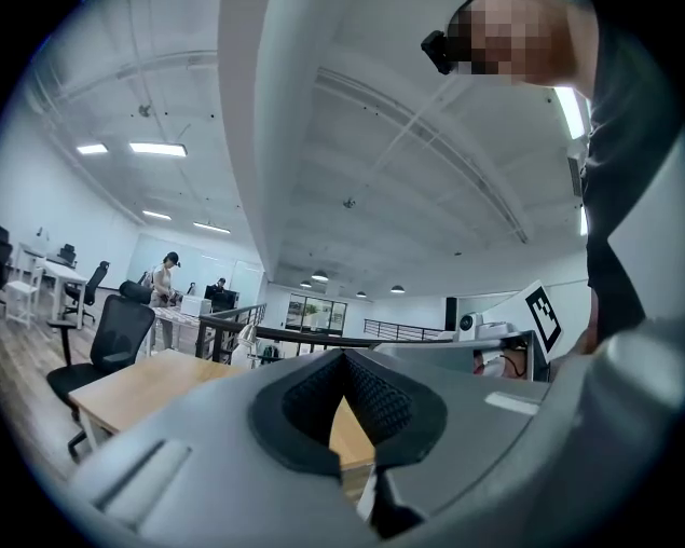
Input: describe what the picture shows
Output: A fisheye view past a grey gripper with black textured fingers into a bright white office with wooden-topped desks, black chairs, railings and ceiling lights, with a person in dark clothes close by on the right and others in the background.
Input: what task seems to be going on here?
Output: No clear task is visible; the gripper isn't holding anything obvious, and a person with a head-mounted device stands right beside it.
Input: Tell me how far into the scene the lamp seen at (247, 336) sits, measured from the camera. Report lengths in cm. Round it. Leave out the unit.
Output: 46
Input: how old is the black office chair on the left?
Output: Can't tell the chair's age from a photo.
